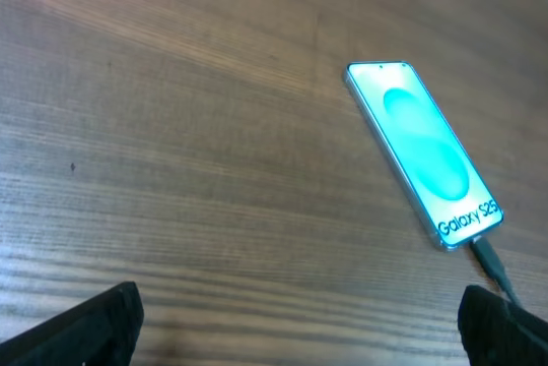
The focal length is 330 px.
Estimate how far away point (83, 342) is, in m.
0.070
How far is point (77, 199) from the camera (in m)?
0.135
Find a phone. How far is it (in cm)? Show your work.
Position in the image: (446, 189)
Edges: (368, 62), (475, 237)
Apparent span = sqrt((475 - 368)**2 + (237 - 62)**2) = 205 px
True span ~ 14.6 cm
Depth = focal length * true span / apparent span = 330 * 14.6 / 205 = 23.5 cm
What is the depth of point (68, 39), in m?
0.167
